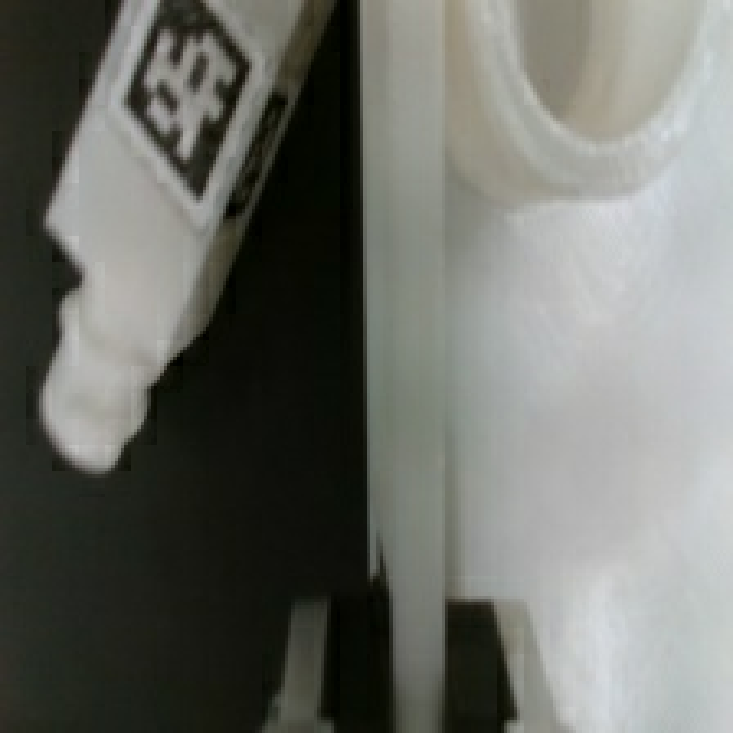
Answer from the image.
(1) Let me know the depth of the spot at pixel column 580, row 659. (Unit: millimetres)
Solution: 134 mm from the camera.
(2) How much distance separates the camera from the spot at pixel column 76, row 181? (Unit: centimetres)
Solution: Roughly 11.1 cm.
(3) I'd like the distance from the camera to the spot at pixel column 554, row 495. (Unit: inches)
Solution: The spot at pixel column 554, row 495 sits about 5.1 in away.
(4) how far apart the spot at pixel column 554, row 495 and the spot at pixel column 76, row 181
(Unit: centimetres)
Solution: Just about 11.8 cm.
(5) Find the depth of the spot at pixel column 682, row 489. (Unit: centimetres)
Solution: About 13.0 cm from the camera.
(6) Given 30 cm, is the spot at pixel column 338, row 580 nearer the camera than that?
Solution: yes
